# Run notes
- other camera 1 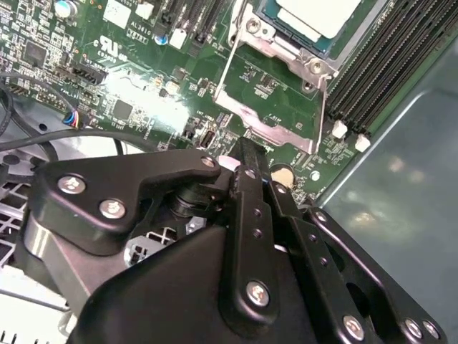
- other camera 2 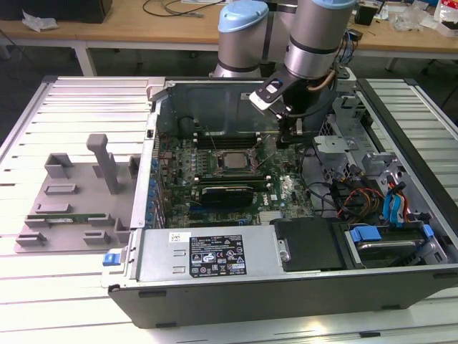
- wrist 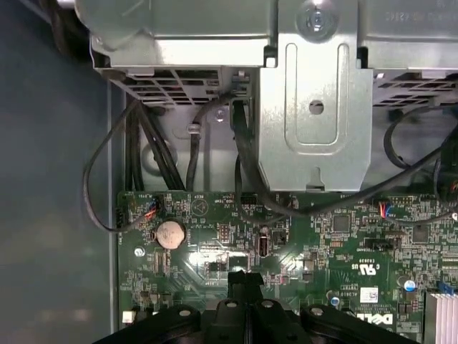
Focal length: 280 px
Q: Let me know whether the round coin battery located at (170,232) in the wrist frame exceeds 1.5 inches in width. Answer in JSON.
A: {"value": false}
